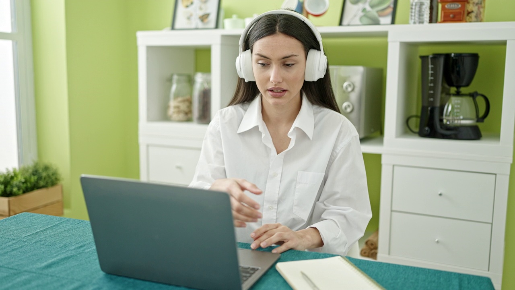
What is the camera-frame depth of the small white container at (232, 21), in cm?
249.6
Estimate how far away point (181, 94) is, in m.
2.69
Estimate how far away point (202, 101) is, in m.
2.59
